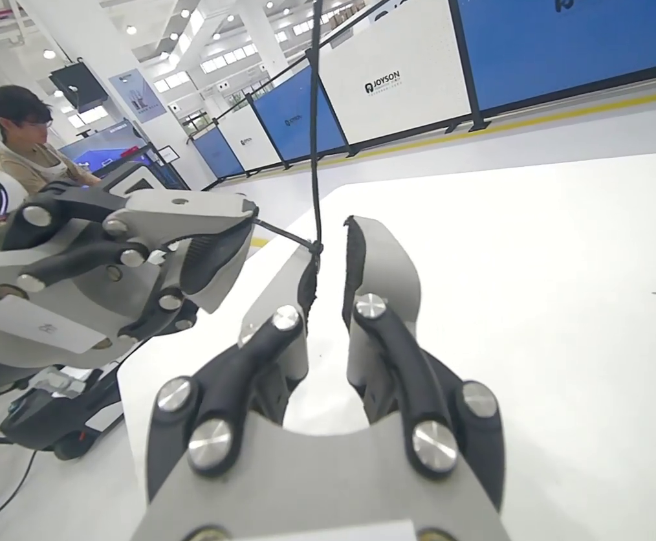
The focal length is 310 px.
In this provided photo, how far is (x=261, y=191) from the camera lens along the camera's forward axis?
384.4 centimetres

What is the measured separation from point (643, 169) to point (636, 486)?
0.330 metres

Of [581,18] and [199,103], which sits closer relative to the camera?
[581,18]

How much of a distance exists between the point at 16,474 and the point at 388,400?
8.349ft

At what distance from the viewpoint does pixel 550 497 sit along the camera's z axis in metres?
0.164

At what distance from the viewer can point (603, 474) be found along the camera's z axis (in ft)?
0.526

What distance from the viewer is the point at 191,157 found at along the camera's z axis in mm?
4243

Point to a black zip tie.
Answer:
(314,113)

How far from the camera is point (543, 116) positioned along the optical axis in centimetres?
180.1

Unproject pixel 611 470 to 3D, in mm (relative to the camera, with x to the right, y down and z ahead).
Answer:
(151, 106, 160)

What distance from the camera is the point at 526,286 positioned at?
0.265m

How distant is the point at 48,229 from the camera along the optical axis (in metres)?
0.109

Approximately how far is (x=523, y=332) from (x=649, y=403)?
0.075 m

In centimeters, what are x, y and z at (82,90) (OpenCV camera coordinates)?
(-284.5, -210.4, 322.6)

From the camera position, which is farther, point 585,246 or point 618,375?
point 585,246

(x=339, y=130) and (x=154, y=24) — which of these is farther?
(x=154, y=24)

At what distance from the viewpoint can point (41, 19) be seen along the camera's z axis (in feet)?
8.753

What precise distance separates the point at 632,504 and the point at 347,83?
10.485 feet
